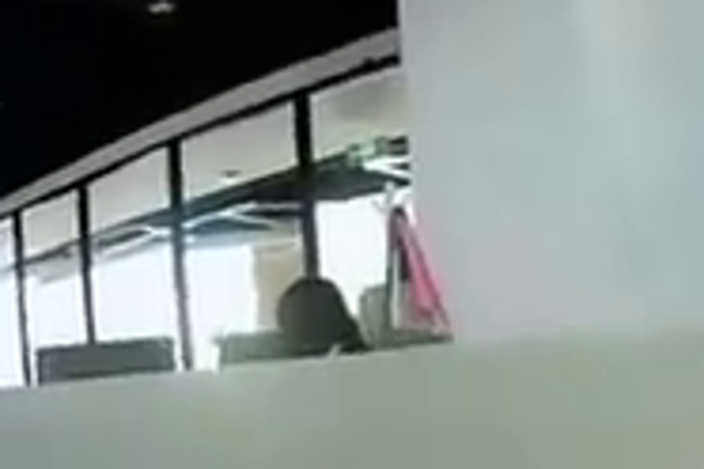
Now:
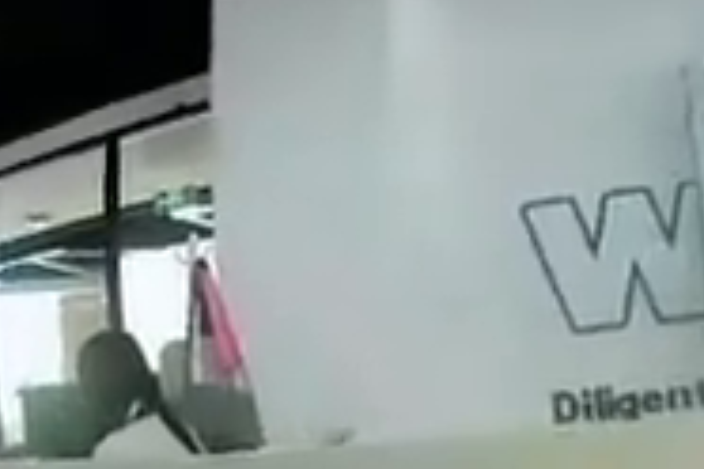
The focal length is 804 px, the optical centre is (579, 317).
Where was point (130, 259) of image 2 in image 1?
[326, 209]
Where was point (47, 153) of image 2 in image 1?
[235, 112]
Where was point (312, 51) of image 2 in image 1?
[499, 3]
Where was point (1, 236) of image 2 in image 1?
[194, 193]
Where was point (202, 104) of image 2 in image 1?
[391, 58]
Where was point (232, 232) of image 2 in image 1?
[427, 181]
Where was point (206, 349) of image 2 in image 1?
[405, 294]
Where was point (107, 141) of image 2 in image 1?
[296, 98]
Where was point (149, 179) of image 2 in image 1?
[341, 133]
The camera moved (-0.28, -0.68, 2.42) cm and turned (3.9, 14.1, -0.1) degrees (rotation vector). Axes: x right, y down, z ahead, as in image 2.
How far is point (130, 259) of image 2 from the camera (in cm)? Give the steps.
Same point in image 1: (326, 209)
Lens distortion: too large to triangulate
Depth by eye ≈ 351.9 cm
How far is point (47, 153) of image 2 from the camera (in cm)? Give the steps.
Same point in image 1: (235, 112)
Lens distortion: too large to triangulate
Depth by eye ≈ 358.7 cm
